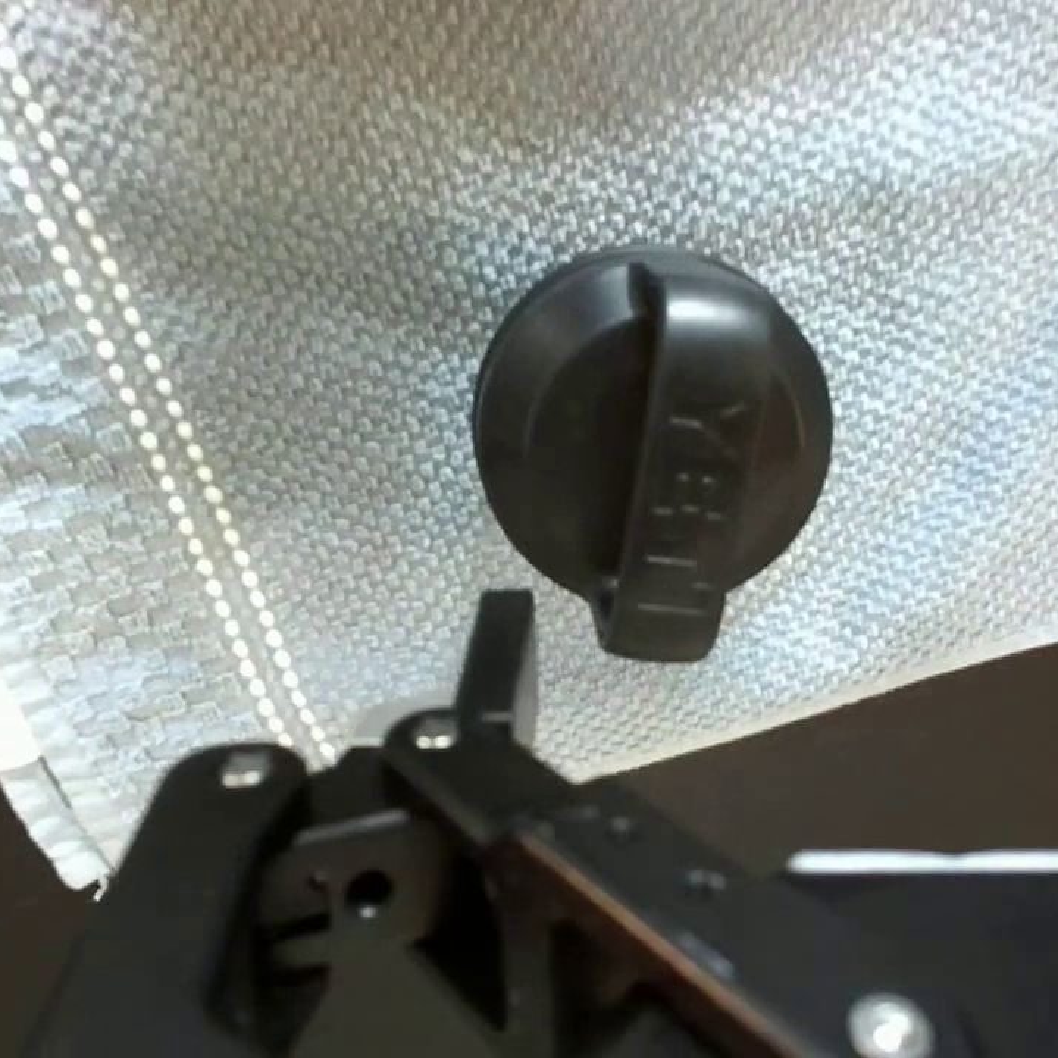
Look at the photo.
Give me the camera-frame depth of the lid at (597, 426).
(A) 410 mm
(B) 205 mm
(B)
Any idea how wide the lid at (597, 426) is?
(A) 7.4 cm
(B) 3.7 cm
(A)
